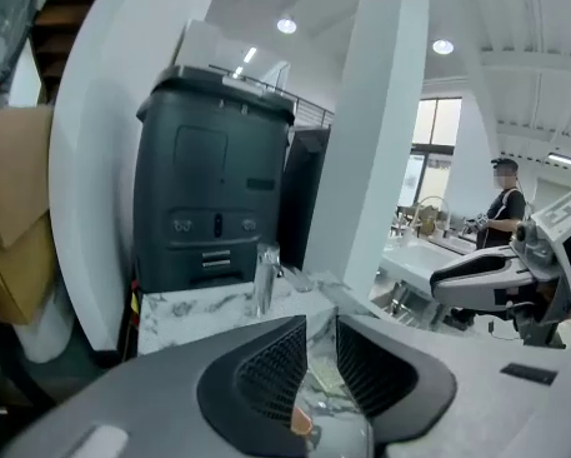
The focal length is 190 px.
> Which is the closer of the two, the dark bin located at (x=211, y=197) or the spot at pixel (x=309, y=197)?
The nearer one is the dark bin located at (x=211, y=197).
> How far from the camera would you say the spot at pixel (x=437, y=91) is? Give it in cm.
335.5 cm.
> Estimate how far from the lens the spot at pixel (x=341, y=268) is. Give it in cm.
It's roughly 63.6 cm from the lens.
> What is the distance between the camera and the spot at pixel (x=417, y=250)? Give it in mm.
Approximately 983 mm.
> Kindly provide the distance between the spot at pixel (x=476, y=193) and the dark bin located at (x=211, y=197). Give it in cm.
Looks like 522.9 cm.
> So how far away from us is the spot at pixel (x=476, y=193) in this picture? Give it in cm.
The depth is 294.1 cm.
